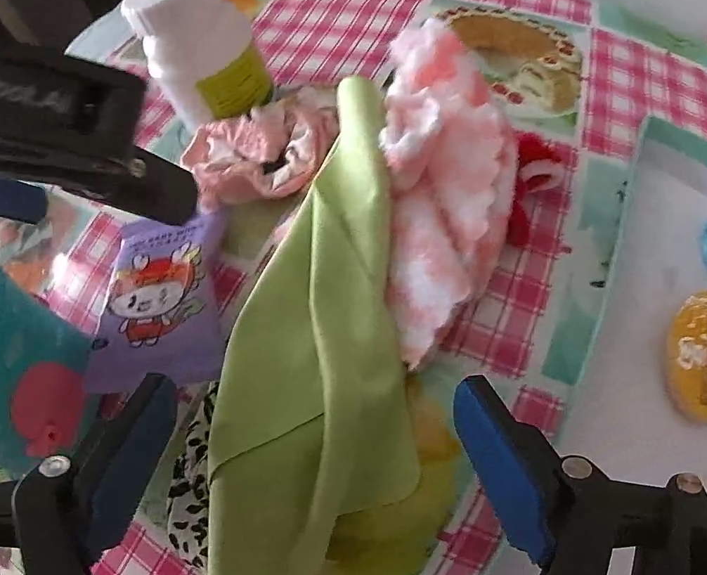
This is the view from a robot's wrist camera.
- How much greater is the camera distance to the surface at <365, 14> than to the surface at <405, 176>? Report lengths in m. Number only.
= 0.124
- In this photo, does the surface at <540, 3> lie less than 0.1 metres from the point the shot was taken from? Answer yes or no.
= No.
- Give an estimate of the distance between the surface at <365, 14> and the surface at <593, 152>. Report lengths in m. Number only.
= 0.186
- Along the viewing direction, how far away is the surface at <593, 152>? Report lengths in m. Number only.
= 0.187
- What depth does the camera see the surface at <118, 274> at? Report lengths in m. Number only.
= 0.167
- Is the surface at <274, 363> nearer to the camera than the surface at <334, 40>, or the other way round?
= surface at <274, 363>
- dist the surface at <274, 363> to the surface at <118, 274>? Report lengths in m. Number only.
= 0.087
